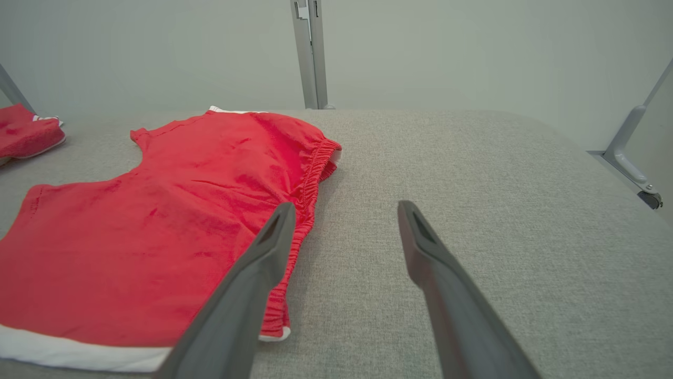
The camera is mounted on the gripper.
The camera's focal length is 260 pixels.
I need the depth offset of the point at [192, 150] relative to the point at [323, 199], please. Report lengths in centimeters.
=> The point at [192, 150] is farther by 6.4 centimetres.
I need the depth offset of the point at [196, 33] relative to the point at [582, 280], please. Report lengths in centimeters.
=> The point at [196, 33] is farther by 45.8 centimetres.
What depth does the camera see the point at [212, 51] at (centimeters)?
=> I'd say 66.3 centimetres.
